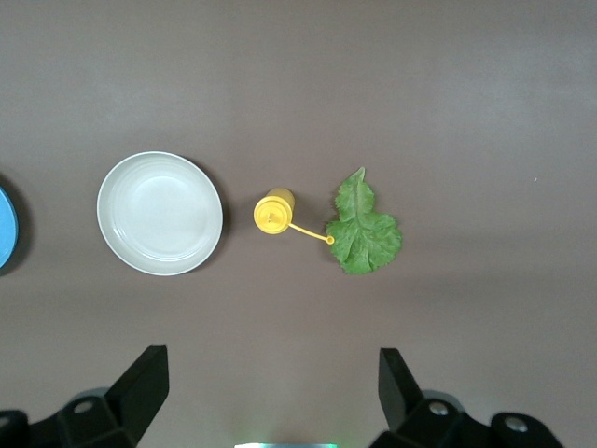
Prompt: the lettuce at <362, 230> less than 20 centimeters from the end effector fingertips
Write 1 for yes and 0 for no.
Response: 0

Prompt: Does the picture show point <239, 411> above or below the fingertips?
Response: below

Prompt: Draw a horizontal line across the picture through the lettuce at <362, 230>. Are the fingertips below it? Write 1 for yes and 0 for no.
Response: 1

